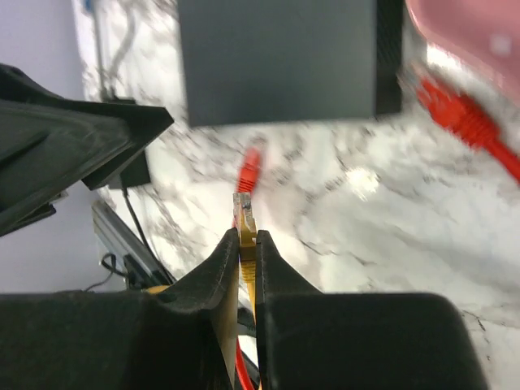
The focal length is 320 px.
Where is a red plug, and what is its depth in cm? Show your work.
Pixel: (453, 111)
Endpoints: (462, 140), (483, 111)
Apparent size = sqrt((483 - 462)**2 + (140 - 111)**2) = 36 px
Actual size ~ 1.3 cm
Depth = focal length * actual size / apparent size = 320 * 1.3 / 36 = 11.6 cm
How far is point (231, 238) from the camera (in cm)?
13.4
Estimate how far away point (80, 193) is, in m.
0.630
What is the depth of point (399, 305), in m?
0.033
